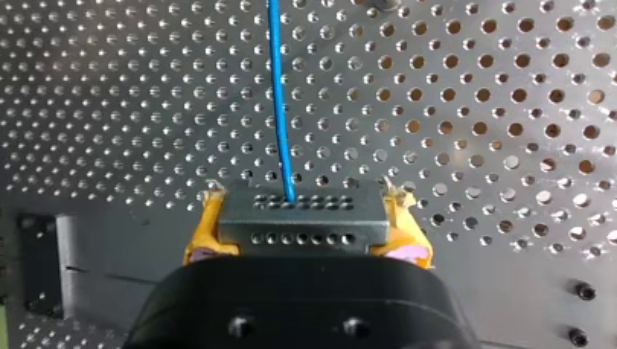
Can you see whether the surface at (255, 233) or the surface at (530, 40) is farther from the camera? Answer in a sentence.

As for the surface at (255, 233) and the surface at (530, 40), the farther away is the surface at (530, 40).

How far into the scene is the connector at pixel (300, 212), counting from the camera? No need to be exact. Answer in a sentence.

The camera sees the connector at pixel (300, 212) at a depth of 12 cm.

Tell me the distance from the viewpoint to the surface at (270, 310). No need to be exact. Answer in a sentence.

In this image, the depth of the surface at (270, 310) is roughly 8 cm.

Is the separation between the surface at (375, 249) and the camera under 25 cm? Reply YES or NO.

YES

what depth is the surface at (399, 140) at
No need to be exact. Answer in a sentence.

The surface at (399, 140) sits 30 cm from the camera.

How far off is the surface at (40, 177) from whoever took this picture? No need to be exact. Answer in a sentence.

The camera sees the surface at (40, 177) at a depth of 41 cm.

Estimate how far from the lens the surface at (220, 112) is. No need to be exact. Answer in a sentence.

The surface at (220, 112) lies at roughly 34 cm from the camera.

